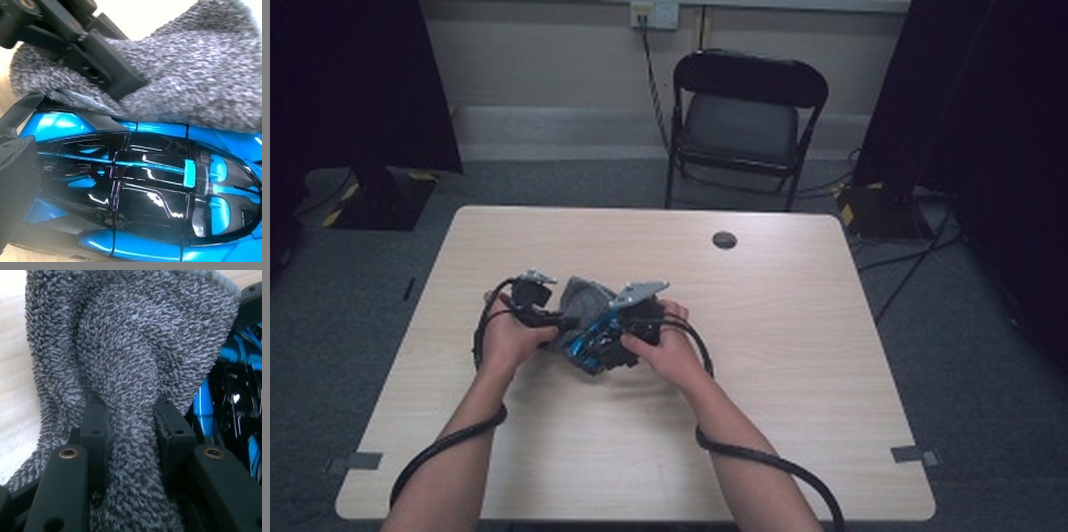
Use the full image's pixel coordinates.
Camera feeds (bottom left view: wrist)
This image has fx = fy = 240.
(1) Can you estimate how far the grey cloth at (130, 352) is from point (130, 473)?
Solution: Around 4.2 centimetres.
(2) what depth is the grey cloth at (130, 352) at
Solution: Around 8.6 centimetres.
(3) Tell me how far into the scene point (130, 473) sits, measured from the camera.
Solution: Around 7.2 centimetres.
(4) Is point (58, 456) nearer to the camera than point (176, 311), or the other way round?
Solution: Point (58, 456).
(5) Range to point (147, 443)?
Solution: Around 7.8 centimetres.
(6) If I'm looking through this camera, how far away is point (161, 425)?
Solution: Around 7.9 centimetres.
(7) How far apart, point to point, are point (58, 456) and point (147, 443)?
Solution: Around 2.9 centimetres.
